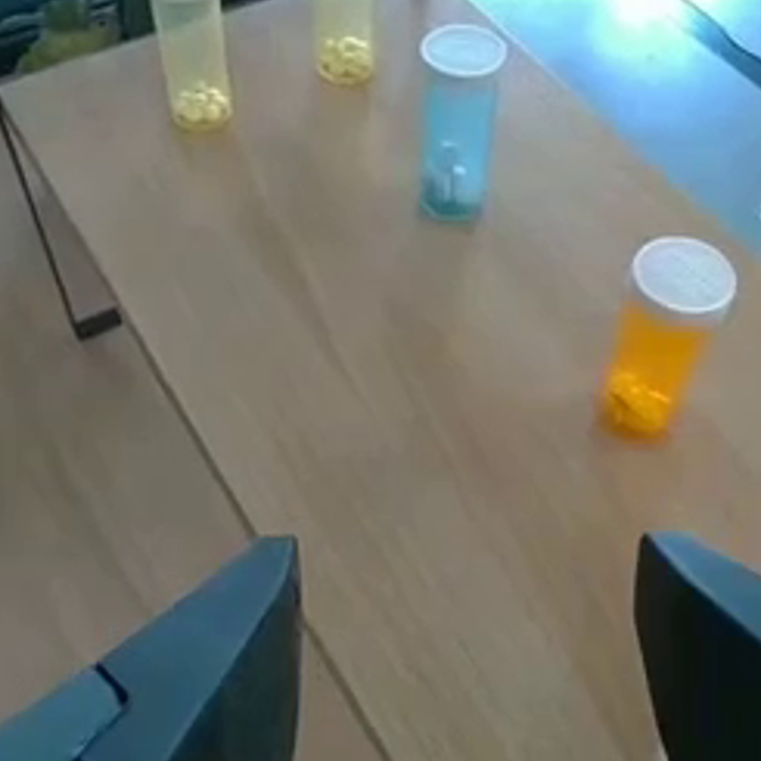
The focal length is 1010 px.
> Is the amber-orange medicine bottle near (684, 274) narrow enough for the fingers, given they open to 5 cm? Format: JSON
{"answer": true}
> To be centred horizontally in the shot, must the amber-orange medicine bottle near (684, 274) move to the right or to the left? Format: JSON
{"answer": "left"}
